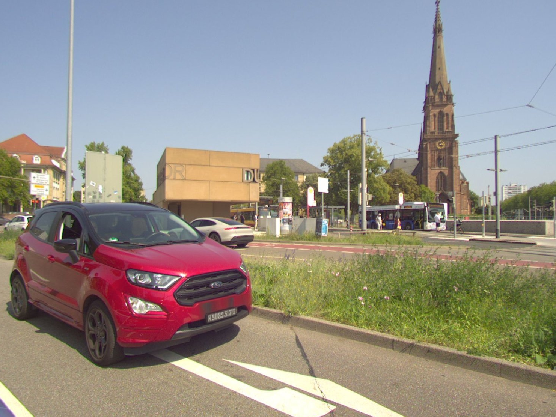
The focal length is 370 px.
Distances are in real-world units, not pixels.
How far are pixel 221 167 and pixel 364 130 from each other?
17.7 metres

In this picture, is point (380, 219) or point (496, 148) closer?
point (496, 148)

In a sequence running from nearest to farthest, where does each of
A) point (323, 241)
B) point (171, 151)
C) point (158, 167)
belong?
point (323, 241), point (171, 151), point (158, 167)

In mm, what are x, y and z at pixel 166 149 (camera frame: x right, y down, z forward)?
(-10244, -5268, 34376)

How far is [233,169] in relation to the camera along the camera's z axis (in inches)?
1443

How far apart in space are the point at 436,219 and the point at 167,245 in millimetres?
34480

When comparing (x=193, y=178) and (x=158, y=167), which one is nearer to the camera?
(x=193, y=178)

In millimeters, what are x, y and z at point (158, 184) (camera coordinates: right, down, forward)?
(-13709, -2620, 42839)

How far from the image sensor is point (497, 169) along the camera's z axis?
86.6 feet

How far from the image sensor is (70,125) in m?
13.1

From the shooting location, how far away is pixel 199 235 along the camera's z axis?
5.05 metres

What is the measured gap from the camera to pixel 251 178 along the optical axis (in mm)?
37344

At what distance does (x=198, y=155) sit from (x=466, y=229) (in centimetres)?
3183

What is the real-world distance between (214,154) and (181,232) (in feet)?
104

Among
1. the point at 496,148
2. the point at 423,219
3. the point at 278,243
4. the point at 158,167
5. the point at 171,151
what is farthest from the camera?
the point at 158,167

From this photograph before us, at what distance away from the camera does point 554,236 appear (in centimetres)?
3394

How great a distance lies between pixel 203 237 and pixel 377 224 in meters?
34.8

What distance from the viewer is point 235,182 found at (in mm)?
36686

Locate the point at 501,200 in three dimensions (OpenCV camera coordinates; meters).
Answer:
(15.68, -0.54, 26.36)

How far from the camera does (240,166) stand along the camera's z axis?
36951 mm

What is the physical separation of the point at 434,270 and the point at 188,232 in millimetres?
4210

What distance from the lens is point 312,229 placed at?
21350 millimetres

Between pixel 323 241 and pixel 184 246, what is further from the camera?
pixel 323 241
